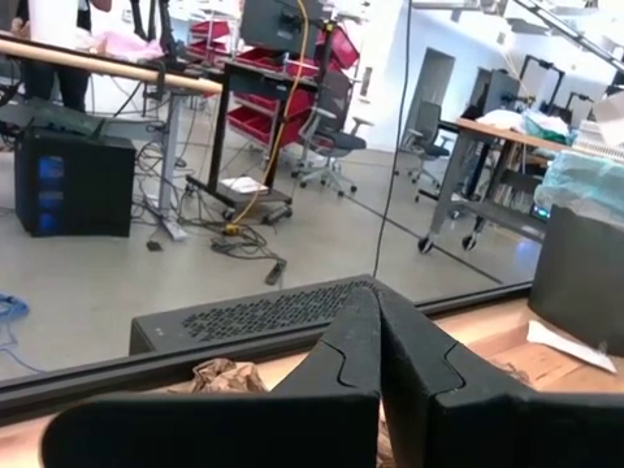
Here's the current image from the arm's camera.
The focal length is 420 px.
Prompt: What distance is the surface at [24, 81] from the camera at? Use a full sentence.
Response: The estimated depth of the surface at [24, 81] from the camera is 2.15 m.

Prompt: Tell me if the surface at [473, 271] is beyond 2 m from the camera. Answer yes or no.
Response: Yes.

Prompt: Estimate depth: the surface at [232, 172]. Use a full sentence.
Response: Looking through the camera, the surface at [232, 172] is about 3.57 m away.

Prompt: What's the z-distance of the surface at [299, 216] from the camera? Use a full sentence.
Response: The camera is separated from the surface at [299, 216] by 3.35 m.

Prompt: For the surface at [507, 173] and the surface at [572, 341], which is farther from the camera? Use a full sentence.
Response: Out of the surface at [507, 173] and the surface at [572, 341], the one further from the camera is the surface at [507, 173].

